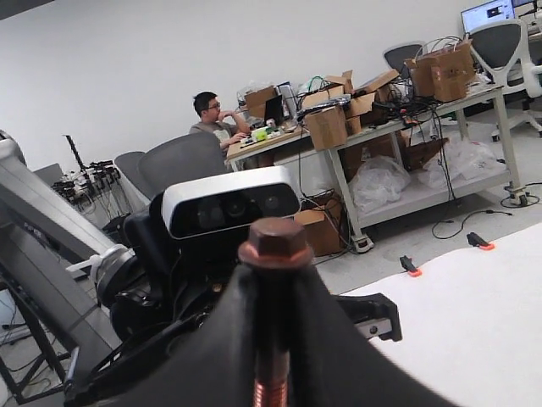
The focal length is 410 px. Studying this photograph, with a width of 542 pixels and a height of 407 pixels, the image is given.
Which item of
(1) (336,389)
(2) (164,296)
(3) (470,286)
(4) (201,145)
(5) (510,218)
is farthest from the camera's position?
(4) (201,145)

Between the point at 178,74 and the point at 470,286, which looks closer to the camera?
the point at 470,286

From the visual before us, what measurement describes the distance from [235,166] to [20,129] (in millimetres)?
2033

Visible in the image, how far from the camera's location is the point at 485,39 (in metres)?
2.92

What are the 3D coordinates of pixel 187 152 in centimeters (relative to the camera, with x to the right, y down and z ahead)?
(-51.3, -19.3, 244.1)

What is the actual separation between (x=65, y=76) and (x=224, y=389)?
392.1 cm

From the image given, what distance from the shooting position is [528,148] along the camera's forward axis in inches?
111.00

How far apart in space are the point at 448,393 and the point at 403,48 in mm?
3423

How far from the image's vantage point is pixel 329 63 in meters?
3.62

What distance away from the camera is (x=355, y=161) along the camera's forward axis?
2515 mm

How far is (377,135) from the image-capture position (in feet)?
7.12

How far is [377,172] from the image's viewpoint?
2.38 metres

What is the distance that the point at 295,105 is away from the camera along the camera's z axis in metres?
3.32

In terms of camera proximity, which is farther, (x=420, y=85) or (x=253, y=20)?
(x=253, y=20)

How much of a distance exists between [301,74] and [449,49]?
1650 mm

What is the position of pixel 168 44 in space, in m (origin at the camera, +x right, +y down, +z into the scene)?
(-0.888, -1.170, 3.475)

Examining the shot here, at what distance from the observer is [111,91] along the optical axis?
352.0 centimetres

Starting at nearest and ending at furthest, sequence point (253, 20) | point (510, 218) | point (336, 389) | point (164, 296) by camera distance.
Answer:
point (336, 389) → point (164, 296) → point (510, 218) → point (253, 20)

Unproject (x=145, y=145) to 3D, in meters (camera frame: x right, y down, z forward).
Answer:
(-1.134, -0.346, 3.641)

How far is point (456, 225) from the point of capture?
2203 mm

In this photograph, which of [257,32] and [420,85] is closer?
[420,85]

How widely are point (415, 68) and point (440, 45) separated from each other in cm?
17.9

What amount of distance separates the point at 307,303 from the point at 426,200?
228.8 centimetres
